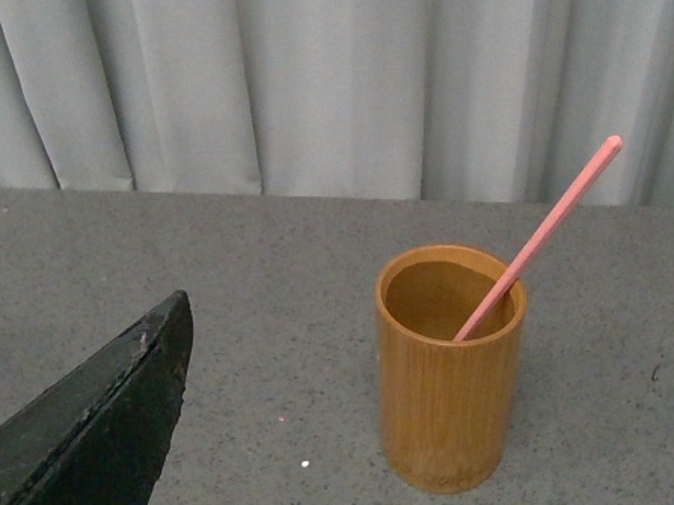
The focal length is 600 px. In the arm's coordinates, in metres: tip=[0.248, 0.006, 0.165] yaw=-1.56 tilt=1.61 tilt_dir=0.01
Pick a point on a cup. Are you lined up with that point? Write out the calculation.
Cup: pixel (445, 391)
Spot straight below the gripper: below the image
Gap right in the image ≈ 0.022 m
Gap up in the image ≈ 0.145 m
Image right, in the arm's axes = (cos(yaw), sin(yaw)) = (cos(-1.56), sin(-1.56)) = (0.011, -1.000)
Image up, in the arm's axes = (-sin(yaw), cos(yaw)) = (1.000, 0.011)
Move = gap right × image right + gap up × image up = 0.022 × (0.011, -1.000) + 0.145 × (1.000, 0.011) = (0.145, -0.020) m
Goal = tip + move = (0.248, 0.006) + (0.145, -0.020) = (0.393, -0.014) m
Length of the move = √(0.145² + (-0.020)²) = 0.146 m
Lined up (within 0.02 m)? 0.146 ≥ 0.02, so no
